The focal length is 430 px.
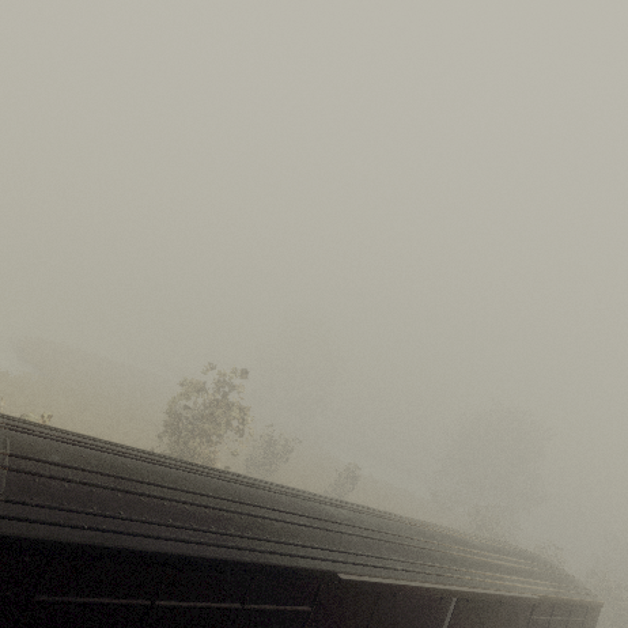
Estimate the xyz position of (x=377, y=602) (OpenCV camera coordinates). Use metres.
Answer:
(1.08, 4.94, 7.72)

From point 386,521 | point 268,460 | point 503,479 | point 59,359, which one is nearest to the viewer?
point 386,521

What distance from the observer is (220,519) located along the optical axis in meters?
6.47

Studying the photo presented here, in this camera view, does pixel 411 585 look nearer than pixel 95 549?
No

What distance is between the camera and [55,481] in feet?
17.2

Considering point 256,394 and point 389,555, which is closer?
point 389,555

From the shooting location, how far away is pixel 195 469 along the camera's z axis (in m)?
7.96

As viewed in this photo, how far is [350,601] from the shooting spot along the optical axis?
733 centimetres

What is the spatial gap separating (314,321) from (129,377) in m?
28.2

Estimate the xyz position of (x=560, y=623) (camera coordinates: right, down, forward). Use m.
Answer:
(6.98, 8.73, 12.82)

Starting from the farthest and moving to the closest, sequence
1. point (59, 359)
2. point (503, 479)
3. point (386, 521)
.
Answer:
point (503, 479)
point (59, 359)
point (386, 521)

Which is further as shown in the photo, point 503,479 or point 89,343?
point 89,343

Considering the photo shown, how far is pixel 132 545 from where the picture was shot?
197 inches

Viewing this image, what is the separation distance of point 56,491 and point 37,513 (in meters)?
0.45

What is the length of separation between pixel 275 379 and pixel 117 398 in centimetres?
3221

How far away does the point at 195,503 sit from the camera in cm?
644
